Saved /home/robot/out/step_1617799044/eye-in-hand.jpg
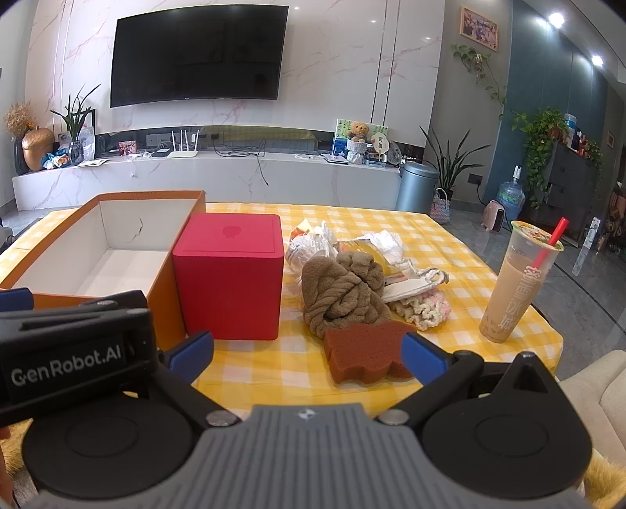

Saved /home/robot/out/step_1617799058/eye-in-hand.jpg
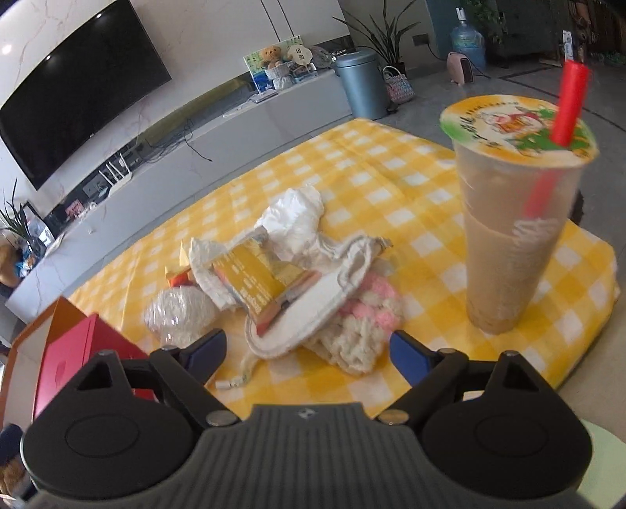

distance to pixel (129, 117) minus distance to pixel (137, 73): 20 cm
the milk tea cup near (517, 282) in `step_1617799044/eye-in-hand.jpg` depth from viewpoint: 30 cm
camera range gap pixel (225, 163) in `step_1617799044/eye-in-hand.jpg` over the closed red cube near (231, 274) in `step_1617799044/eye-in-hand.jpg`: 132 cm
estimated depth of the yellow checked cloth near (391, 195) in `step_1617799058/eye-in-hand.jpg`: 35 cm
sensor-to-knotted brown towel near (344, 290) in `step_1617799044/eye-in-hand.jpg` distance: 34 cm
